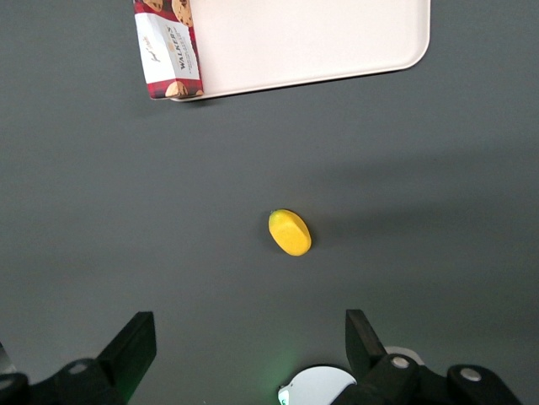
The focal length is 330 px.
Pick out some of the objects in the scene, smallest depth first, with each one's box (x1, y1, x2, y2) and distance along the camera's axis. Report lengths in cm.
red cookie package: [133, 0, 204, 99]; 37.6 cm
white tray: [191, 0, 430, 98]; 43.6 cm

